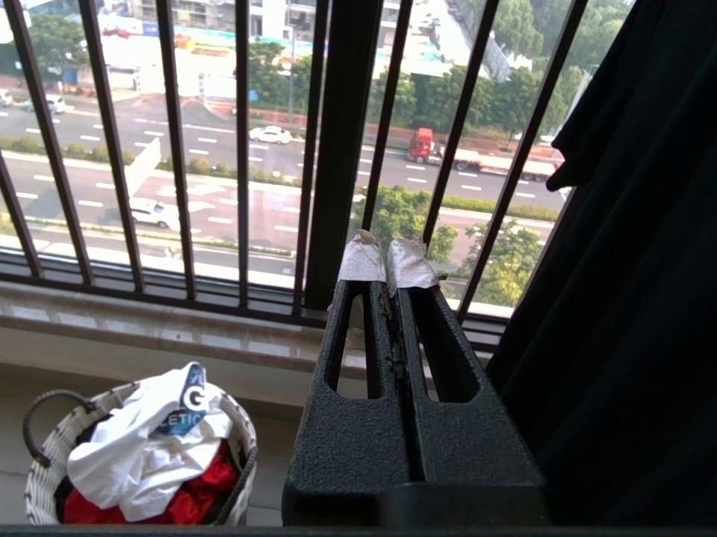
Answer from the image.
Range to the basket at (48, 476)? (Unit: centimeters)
Approximately 83.7 centimeters
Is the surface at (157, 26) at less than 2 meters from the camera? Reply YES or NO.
YES
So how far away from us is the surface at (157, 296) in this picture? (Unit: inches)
Approximately 45.9 inches
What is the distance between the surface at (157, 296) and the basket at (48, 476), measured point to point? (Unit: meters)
Approximately 0.450 meters
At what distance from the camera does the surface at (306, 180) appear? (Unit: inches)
Approximately 39.5 inches
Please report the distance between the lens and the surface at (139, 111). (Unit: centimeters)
Approximately 91.7 centimeters
